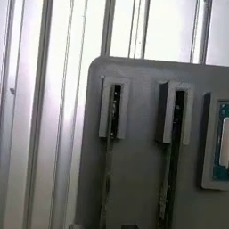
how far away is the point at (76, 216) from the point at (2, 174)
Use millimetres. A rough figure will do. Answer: 57 mm
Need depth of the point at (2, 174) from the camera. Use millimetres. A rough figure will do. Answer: 225 mm
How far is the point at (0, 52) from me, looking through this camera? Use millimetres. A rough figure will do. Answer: 225 mm
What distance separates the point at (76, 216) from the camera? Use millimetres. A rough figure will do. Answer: 219 mm
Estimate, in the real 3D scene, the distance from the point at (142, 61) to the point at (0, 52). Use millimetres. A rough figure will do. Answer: 92 mm
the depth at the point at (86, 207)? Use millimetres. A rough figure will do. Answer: 219 mm
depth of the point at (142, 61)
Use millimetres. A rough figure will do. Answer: 224 mm
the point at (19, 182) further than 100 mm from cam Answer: yes
